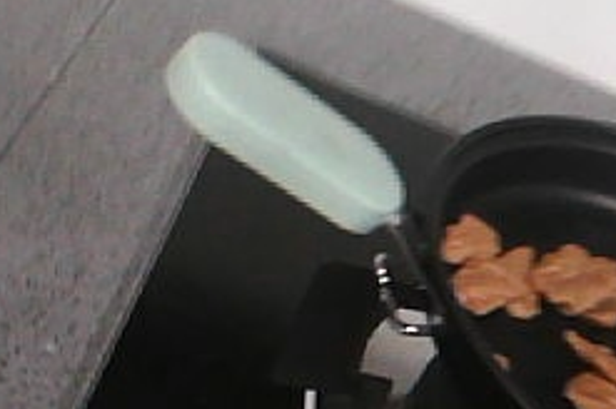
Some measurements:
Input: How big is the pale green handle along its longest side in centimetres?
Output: ~6.5 cm
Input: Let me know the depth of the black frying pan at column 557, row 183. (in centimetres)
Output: ~39.4 cm
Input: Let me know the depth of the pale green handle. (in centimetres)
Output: ~27.2 cm
